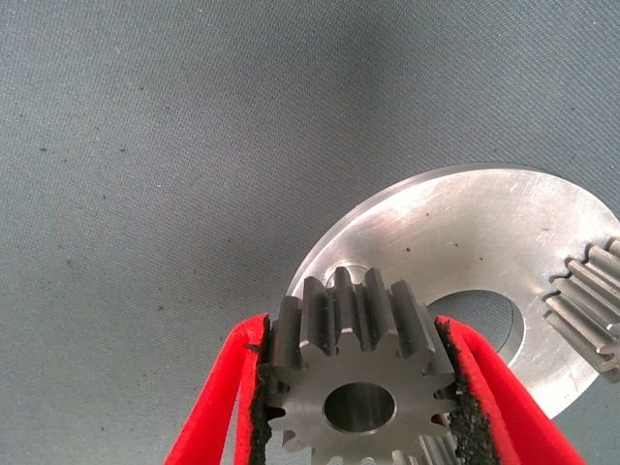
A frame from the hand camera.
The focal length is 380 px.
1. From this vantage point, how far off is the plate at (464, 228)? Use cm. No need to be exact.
13 cm
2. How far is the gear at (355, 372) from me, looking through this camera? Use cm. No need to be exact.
8 cm
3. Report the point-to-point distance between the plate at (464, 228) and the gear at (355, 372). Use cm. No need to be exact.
8 cm
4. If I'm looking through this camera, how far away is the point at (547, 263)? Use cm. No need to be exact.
14 cm
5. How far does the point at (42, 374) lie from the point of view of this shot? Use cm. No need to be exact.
14 cm
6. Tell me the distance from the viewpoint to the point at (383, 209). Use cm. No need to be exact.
13 cm
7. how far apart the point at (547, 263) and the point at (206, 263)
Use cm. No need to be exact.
13 cm
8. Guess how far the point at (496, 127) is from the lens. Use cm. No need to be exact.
12 cm
